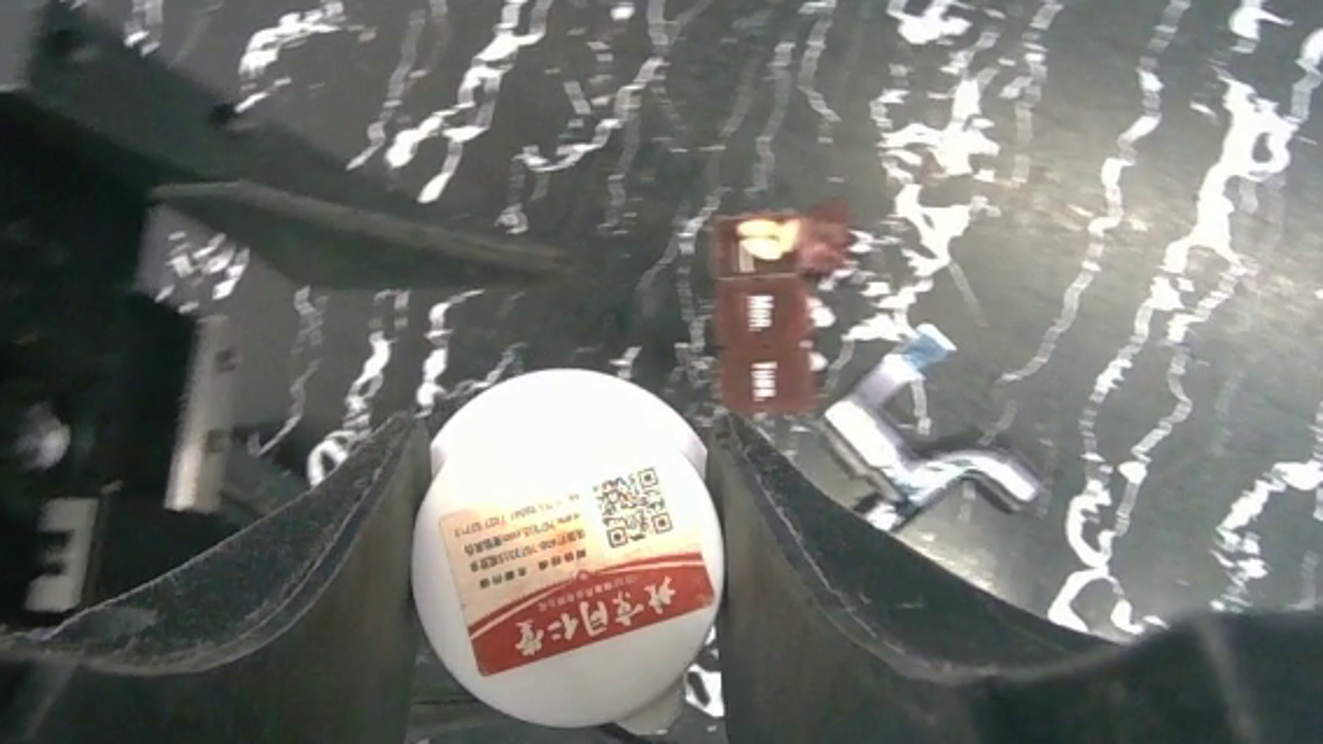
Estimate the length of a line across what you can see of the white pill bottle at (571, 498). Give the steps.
Actual span ≈ 4.6 cm
Opposite edges: (559, 726), (579, 372)
Span in the image = √((579 − 559)² + (726 − 372)²) = 355 px
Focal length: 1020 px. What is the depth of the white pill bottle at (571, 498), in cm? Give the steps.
Depth = focal length × actual span ÷ span in the image = 1020 × 4.6 ÷ 355 = 13.2 cm
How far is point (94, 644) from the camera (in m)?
0.069
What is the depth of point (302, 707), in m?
0.079
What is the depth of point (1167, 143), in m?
0.393
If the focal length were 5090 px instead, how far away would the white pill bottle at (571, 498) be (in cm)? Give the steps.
Depth = focal length × actual span ÷ span in the image = 5090 × 4.6 ÷ 355 = 66.0 cm
